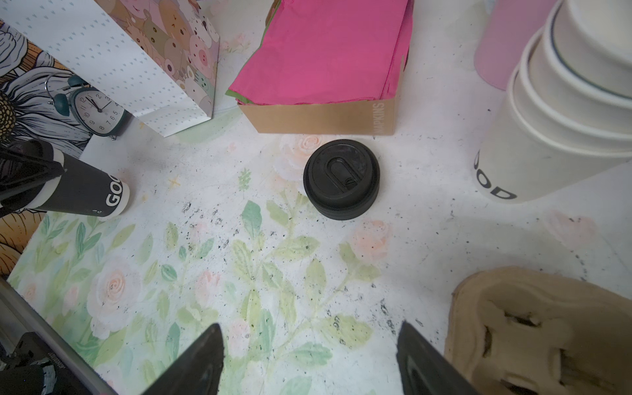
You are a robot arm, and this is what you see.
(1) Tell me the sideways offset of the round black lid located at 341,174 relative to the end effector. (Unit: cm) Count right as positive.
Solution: +3.3
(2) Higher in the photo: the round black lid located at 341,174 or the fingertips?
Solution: the round black lid located at 341,174
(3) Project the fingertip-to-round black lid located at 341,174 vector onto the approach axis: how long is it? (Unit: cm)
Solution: 17.6
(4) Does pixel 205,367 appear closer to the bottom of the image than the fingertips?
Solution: yes
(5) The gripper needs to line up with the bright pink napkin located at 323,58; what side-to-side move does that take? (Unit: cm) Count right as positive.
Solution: +1.5
